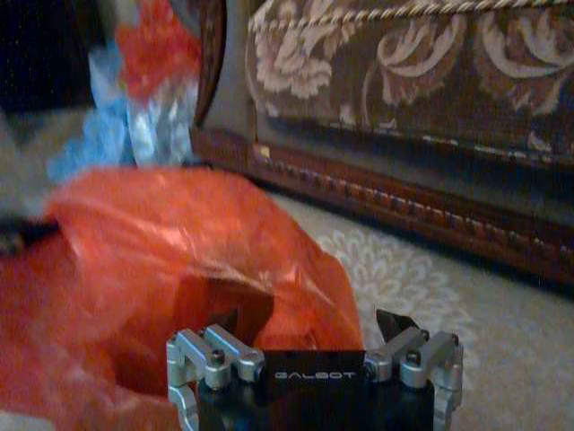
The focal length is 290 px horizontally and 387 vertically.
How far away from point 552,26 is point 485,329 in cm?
41.9

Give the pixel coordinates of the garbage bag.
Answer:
(160, 242)

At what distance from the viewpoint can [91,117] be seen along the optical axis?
1024 millimetres

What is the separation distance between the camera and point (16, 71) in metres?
1.607

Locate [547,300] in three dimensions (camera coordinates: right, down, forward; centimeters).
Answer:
(57.0, 13.2, 64.2)

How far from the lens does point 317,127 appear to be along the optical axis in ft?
2.428

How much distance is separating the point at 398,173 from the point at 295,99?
0.270 meters

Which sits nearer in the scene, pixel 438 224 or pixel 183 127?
pixel 438 224

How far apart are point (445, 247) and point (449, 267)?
61 millimetres

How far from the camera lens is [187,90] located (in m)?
1.019

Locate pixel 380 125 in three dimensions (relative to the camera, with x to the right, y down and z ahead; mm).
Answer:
(177, -139, 568)

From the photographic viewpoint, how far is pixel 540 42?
0.421 meters

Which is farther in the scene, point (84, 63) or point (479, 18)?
point (84, 63)

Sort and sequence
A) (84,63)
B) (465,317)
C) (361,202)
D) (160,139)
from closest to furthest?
(465,317) → (361,202) → (160,139) → (84,63)

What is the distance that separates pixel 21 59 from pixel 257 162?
1664mm

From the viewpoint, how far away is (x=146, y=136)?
98.1 centimetres

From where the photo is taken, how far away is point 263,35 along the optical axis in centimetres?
64.9

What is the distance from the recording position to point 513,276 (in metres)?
0.693
